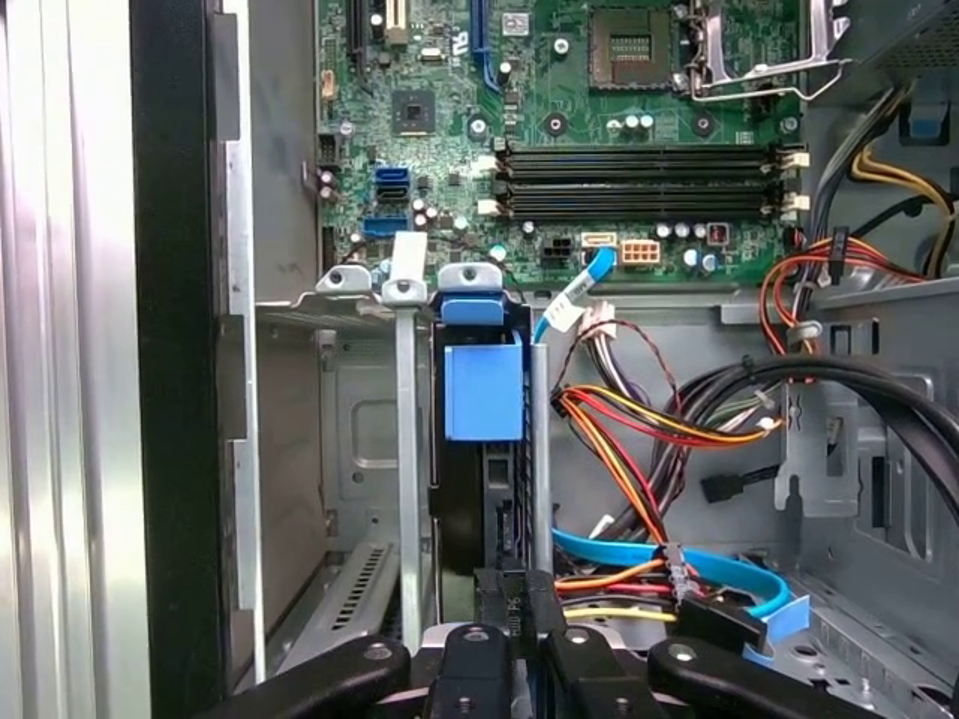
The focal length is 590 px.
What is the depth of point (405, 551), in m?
0.168
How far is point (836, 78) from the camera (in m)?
0.279
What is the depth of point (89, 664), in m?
0.149
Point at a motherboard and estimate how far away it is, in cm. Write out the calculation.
Position in the image: (534, 134)
Endpoints: (318, 143), (796, 143)
Apparent size = 796 - 318 = 478 px
Actual size ≈ 24.2 cm
Depth = focal length * actual size / apparent size = 590 * 24.2 / 478 = 29.9 cm
